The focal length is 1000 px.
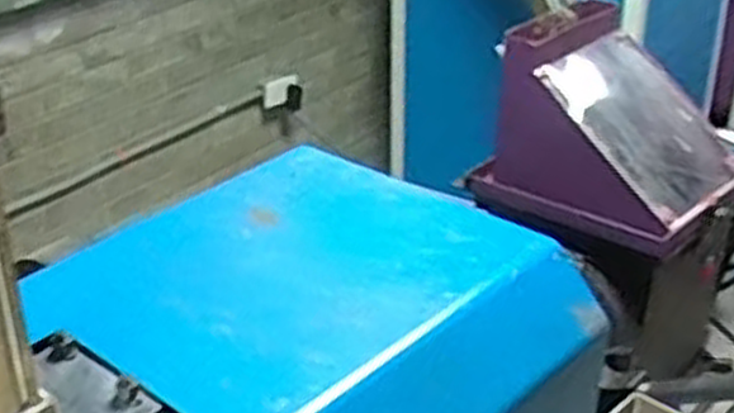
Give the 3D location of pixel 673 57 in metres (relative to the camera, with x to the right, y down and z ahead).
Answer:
(0.792, -0.386, 2.723)

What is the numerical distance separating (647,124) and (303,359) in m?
0.737

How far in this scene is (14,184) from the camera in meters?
2.249

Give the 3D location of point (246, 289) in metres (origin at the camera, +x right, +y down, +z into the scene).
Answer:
(-0.099, 0.068, 0.813)

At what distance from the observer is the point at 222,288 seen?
81.1 centimetres

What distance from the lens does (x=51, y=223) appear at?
2.379m

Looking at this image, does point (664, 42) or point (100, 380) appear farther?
point (664, 42)

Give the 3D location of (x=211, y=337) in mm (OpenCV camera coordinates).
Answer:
(-119, 100, 749)

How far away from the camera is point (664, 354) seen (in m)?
1.671

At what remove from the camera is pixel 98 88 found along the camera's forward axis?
2.412m

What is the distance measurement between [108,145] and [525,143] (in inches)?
58.46

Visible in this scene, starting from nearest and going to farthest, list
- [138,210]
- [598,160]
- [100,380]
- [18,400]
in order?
[18,400] < [100,380] < [598,160] < [138,210]

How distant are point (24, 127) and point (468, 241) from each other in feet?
5.400

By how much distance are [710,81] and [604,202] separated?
1.718 metres

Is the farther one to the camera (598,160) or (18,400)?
(598,160)

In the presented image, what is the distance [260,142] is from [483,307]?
7.103 feet

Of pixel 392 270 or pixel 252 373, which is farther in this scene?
pixel 392 270

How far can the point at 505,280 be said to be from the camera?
83.5 centimetres

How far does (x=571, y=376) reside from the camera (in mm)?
869

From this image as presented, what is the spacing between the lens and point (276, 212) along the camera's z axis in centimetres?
93.2

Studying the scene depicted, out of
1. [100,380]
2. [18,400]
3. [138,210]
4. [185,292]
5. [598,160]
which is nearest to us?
[18,400]

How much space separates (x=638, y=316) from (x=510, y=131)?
0.897ft

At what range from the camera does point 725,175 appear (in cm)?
136.6
